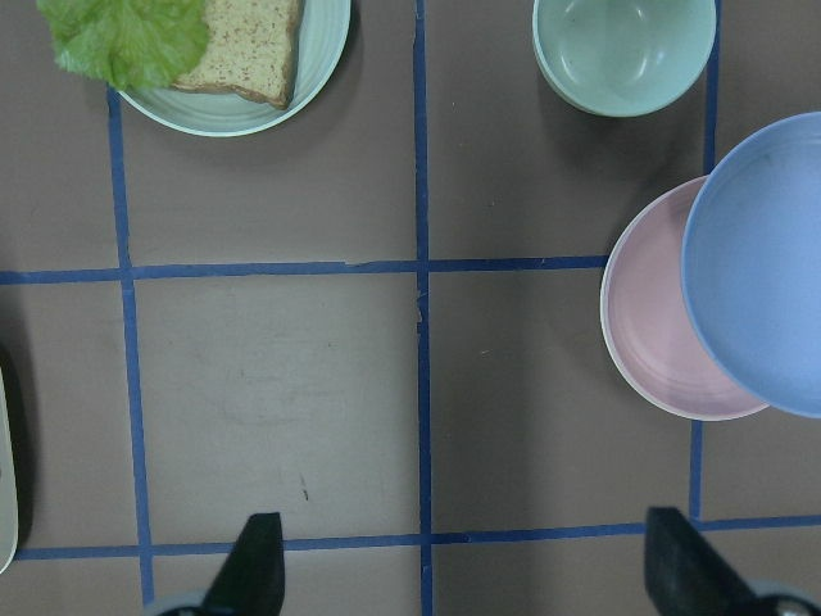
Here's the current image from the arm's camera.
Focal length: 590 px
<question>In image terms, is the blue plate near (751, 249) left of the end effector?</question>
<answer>No</answer>
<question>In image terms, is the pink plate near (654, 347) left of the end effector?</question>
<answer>No</answer>
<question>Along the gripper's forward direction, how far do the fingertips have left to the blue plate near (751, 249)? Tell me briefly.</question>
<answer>0.305 m or so.</answer>
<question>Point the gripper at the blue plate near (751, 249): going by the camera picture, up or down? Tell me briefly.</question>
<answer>In the picture, up.</answer>
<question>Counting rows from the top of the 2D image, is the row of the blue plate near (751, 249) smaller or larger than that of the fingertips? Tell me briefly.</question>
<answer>The row number is smaller for the blue plate near (751, 249).</answer>
